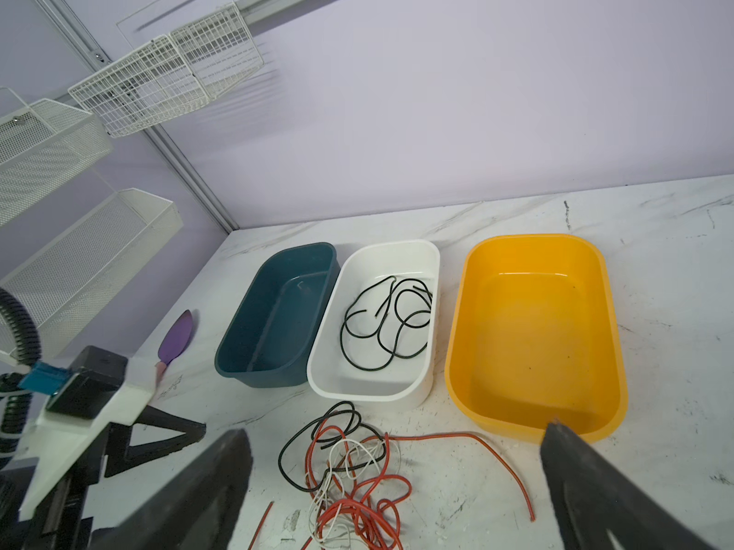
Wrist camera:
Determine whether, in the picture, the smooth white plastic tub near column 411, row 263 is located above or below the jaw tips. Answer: above
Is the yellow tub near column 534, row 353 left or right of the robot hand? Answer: right
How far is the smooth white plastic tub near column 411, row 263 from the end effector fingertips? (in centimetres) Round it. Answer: 43 cm
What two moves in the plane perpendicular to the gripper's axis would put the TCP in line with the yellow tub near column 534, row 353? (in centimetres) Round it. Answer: right 18 cm; down 17 cm
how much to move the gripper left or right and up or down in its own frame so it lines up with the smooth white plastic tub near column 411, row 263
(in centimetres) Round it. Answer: right 4 cm; down 14 cm
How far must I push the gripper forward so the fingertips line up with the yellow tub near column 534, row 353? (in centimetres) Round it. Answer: 23 cm
